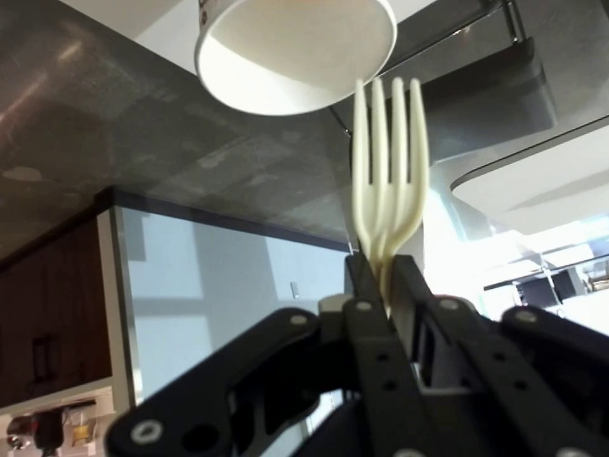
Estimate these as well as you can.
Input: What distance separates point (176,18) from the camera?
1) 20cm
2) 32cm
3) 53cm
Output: 2
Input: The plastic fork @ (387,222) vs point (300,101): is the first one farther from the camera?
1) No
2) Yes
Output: 1
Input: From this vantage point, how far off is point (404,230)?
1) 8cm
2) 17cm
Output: 2
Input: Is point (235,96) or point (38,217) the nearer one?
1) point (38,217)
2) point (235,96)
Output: 2
